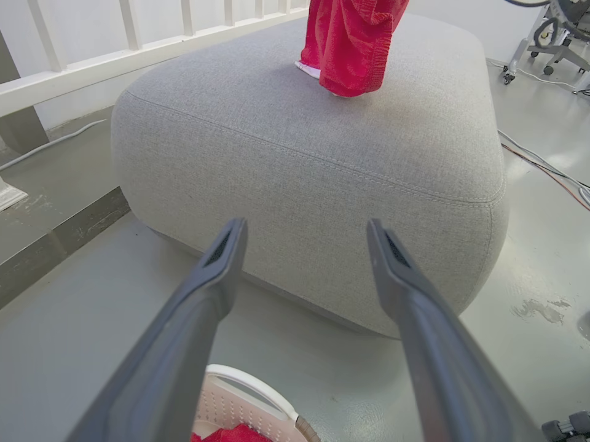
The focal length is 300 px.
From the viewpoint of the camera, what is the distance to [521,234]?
766mm

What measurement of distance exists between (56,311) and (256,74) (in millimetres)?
488

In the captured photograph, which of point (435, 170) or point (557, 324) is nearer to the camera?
point (435, 170)

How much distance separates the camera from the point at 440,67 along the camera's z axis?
50.1cm

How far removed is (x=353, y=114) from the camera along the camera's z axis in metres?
0.345

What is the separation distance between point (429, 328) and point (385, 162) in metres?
0.265

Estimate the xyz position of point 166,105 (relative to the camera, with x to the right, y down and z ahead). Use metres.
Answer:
(-0.158, -0.143, 0.365)

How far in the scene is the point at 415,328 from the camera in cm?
7.1

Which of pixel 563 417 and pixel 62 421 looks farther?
pixel 563 417

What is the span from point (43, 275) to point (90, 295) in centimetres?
9.9

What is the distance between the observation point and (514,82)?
187.8 centimetres

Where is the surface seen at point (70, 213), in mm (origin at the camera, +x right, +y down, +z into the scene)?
(-405, -13, 535)

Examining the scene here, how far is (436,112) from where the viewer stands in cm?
37.0

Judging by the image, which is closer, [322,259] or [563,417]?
[322,259]

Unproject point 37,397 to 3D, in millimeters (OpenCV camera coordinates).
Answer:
(-348, 239, 395)

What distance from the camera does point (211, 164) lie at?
35.2 cm

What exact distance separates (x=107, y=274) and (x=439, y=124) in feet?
1.922

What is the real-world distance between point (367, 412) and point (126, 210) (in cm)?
59.5

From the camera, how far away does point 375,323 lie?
1.296 ft

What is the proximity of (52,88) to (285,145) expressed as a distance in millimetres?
516

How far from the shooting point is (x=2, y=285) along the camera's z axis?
1.509 ft

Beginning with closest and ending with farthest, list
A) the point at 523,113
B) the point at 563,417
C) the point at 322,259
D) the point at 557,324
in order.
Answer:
the point at 322,259 < the point at 563,417 < the point at 557,324 < the point at 523,113

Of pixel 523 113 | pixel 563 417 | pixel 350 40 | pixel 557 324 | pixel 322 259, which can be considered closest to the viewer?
pixel 350 40
